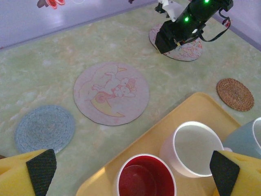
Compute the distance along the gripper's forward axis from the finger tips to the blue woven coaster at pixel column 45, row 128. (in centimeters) 17.0
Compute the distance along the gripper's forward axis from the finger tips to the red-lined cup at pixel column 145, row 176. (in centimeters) 11.5
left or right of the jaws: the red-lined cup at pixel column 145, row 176 right
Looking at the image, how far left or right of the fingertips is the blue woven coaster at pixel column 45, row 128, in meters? left 0.170
